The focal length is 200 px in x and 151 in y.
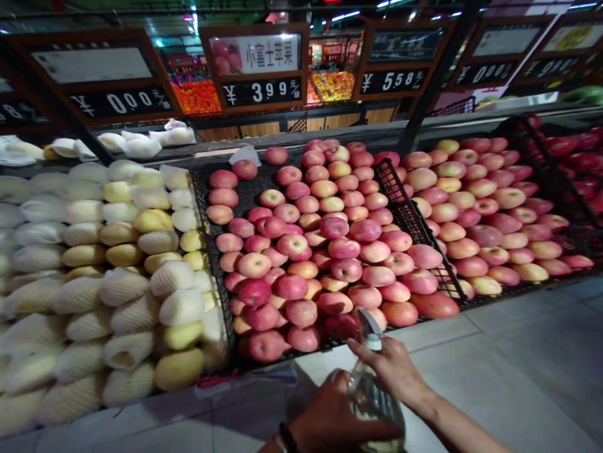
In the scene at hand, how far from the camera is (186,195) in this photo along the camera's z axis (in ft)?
1.659

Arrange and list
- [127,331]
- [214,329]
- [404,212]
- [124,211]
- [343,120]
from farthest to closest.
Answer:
[343,120]
[404,212]
[124,211]
[214,329]
[127,331]

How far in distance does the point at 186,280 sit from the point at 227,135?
9.092 feet

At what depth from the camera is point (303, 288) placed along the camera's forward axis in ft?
1.482

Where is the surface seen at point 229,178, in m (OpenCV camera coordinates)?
(-0.207, -0.180, 0.551)

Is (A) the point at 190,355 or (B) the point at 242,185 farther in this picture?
(B) the point at 242,185

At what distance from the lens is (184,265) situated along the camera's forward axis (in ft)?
1.457

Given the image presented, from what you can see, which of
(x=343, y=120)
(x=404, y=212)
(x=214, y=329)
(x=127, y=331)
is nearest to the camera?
(x=127, y=331)

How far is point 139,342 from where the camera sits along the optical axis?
355mm

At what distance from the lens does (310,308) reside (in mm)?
447

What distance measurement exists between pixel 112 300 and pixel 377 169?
81.3cm

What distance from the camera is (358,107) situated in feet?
9.047

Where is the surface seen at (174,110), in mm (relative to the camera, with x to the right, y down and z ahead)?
(-387, -466, 582)

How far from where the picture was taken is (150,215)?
47.3 cm

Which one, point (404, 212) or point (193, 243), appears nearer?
point (193, 243)

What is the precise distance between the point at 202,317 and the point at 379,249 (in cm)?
46.7

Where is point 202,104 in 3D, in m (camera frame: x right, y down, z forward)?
(-1.195, -1.941, 2.329)

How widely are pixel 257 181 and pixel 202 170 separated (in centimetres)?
19.4

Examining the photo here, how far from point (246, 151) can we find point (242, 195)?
206 mm

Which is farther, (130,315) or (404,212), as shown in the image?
(404,212)

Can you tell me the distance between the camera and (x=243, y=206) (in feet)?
1.996

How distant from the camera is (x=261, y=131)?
9.240 feet

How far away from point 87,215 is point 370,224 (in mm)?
719
